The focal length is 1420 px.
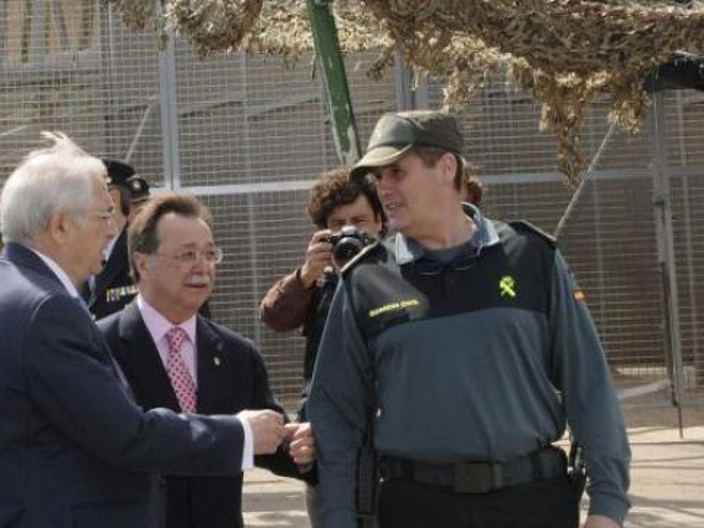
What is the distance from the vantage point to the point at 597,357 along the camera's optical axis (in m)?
4.06

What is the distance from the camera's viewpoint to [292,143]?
523 inches

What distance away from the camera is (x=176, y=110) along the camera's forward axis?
1271 cm

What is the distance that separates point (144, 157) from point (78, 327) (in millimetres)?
9701

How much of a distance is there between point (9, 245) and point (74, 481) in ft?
2.18

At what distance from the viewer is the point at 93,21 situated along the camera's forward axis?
1291 centimetres

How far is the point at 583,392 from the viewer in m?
4.03

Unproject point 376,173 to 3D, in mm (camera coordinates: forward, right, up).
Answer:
(4221, 72, 268)

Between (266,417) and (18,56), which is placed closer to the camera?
(266,417)

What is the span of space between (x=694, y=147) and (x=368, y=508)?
1109 centimetres

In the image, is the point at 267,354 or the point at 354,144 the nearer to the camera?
the point at 354,144

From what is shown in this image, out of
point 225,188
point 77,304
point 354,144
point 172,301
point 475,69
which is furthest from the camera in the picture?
point 225,188

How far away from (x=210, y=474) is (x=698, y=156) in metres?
11.4

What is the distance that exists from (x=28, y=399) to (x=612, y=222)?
36.7ft

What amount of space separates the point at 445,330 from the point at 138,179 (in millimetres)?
2581

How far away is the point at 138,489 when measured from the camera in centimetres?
372

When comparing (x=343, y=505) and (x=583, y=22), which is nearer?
(x=343, y=505)

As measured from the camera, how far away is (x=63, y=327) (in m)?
3.53

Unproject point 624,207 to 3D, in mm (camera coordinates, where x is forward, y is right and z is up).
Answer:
(14218, 2711, 563)

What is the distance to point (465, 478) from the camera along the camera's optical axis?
3908mm

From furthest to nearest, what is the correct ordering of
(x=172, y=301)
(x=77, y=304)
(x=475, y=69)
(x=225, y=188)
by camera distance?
(x=225, y=188) > (x=475, y=69) > (x=172, y=301) > (x=77, y=304)

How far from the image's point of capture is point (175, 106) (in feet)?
41.5

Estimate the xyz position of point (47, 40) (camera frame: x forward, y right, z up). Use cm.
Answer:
(1283, -276, 203)
